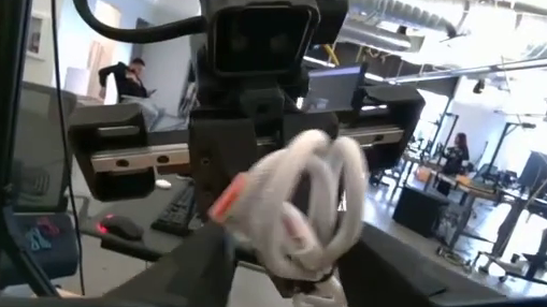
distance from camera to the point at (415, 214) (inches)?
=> 209.9in
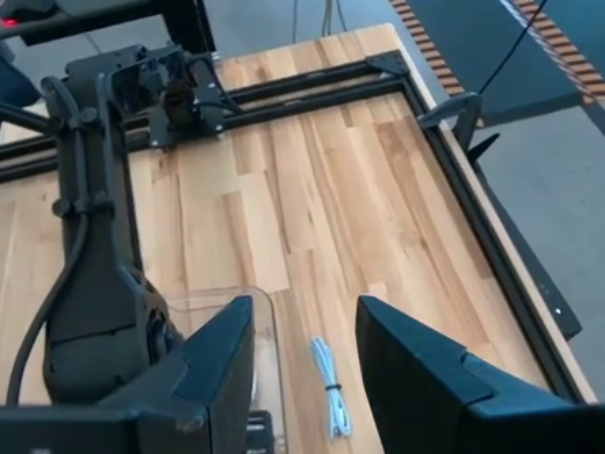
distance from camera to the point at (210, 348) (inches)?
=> 2.9in
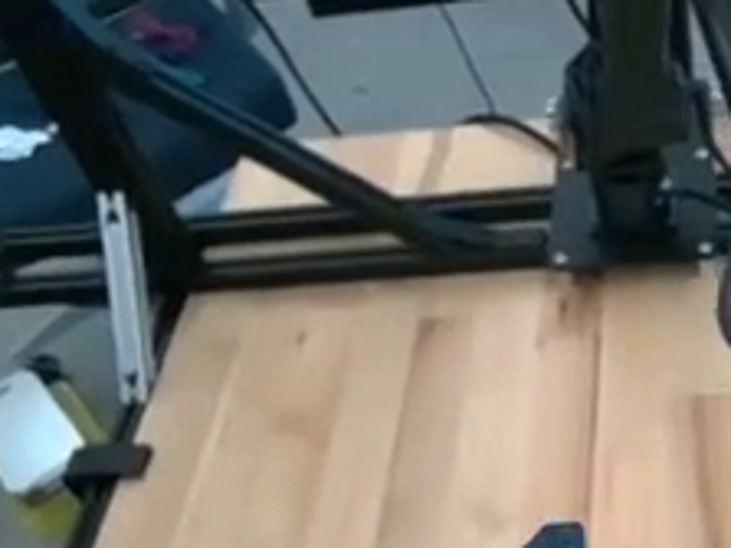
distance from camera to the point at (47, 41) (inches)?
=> 29.1in
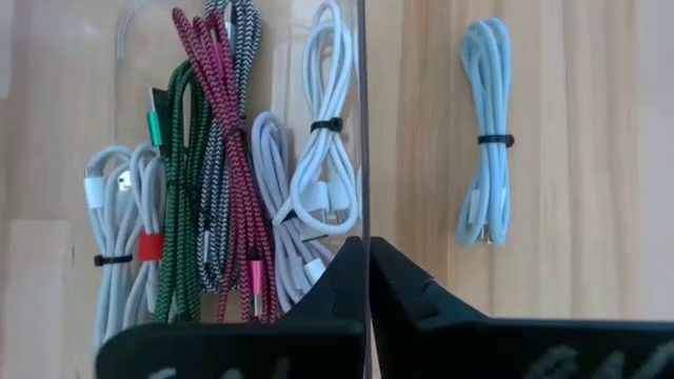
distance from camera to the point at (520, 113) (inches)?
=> 7.0in
